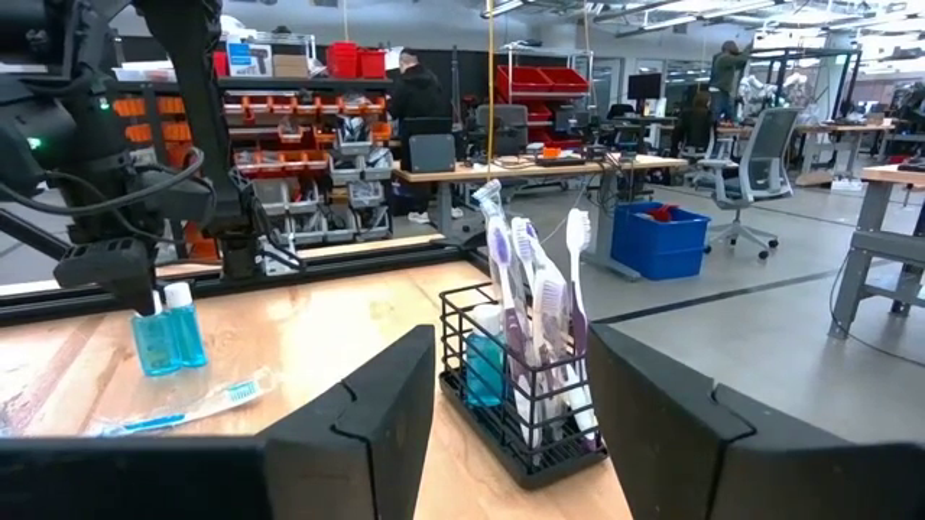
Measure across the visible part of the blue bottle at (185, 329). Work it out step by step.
Physical span ≈ 9.0 cm
Edges: (174, 283), (194, 366)
Span in pixels = √((194 − 174)² + (366 − 283)²) = 85 px
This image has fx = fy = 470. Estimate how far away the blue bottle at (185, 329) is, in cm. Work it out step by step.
Distance from the camera = focal length × physical span / span in pixels = 470 × 9.0 / 85 = 49.8 cm
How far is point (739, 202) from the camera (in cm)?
326.3
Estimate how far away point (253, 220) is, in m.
0.662
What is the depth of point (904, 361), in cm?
198.0
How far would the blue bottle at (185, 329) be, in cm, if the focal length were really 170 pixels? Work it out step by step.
Distance from the camera = focal length × physical span / span in pixels = 170 × 9.0 / 85 = 18.0 cm
